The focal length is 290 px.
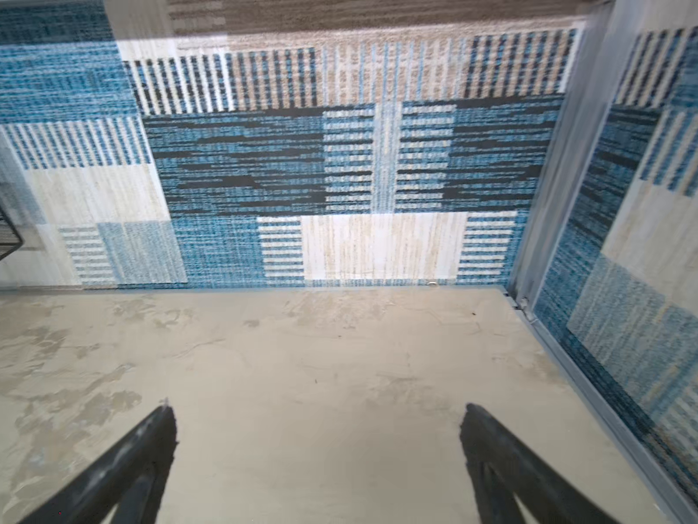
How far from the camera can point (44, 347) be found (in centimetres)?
35.9

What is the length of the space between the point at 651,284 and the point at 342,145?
364 millimetres

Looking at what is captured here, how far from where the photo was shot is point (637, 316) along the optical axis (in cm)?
34.4

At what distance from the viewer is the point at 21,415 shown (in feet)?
0.934

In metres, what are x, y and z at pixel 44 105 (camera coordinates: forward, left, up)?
(0.358, 0.416, 0.200)

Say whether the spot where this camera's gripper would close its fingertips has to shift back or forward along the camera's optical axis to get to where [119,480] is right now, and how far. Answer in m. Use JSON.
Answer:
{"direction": "back", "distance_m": 0.030}

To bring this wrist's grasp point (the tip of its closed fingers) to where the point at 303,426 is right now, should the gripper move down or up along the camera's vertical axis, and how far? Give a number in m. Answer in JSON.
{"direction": "down", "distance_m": 0.104}

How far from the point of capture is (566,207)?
42.5 cm

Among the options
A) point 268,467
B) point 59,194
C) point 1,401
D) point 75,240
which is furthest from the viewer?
point 75,240

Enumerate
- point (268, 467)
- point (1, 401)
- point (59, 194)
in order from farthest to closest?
point (59, 194) > point (1, 401) > point (268, 467)

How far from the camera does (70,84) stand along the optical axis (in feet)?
1.148

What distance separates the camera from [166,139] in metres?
0.391

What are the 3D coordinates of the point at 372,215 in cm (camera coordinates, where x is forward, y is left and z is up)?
(45.8, -3.3, 6.7)

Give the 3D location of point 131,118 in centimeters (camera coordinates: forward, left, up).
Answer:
(37.6, 30.2, 18.5)

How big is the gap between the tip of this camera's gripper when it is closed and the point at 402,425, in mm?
237

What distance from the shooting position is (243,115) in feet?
1.256

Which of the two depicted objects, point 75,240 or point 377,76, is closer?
point 377,76

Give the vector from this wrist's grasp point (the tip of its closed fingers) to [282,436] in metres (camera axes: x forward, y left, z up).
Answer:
(0.190, 0.056, -0.110)

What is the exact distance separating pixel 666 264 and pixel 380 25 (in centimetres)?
37.2

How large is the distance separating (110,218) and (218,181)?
0.651 ft

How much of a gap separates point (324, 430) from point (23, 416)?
325mm

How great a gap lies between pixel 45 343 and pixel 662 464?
0.725 m

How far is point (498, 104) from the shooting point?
1.286ft

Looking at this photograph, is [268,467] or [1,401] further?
[1,401]

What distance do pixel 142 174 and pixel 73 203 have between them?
0.134 metres

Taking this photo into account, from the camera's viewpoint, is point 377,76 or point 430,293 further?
point 430,293

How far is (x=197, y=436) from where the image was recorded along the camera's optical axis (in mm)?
278
